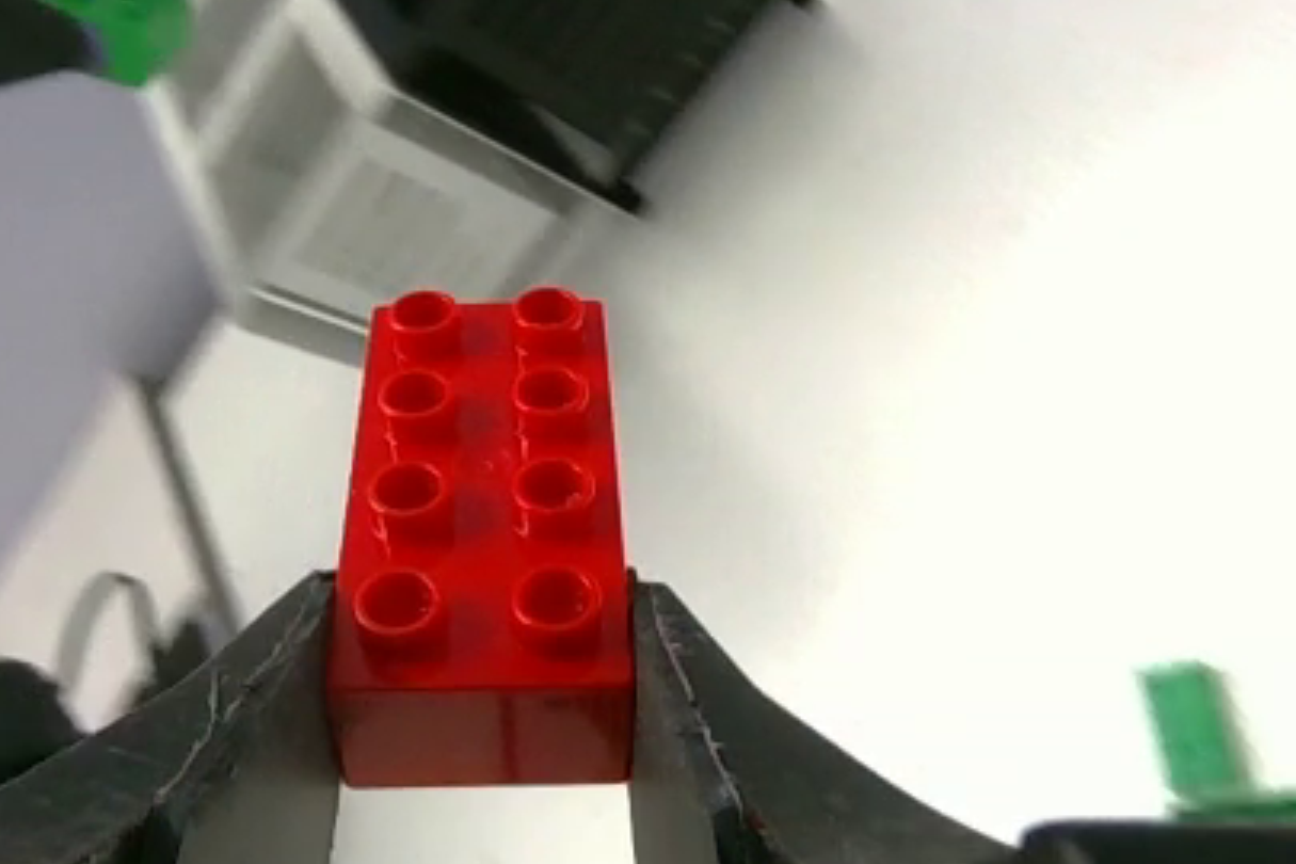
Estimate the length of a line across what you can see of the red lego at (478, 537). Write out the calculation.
True span ≈ 3.1 cm
Endpoints: (343, 540), (618, 534)
Span in pixels = √((618 − 343)² + (540 − 534)²) = 275 px
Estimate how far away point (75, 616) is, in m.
0.773
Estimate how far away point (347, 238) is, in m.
0.468
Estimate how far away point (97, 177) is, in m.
0.705
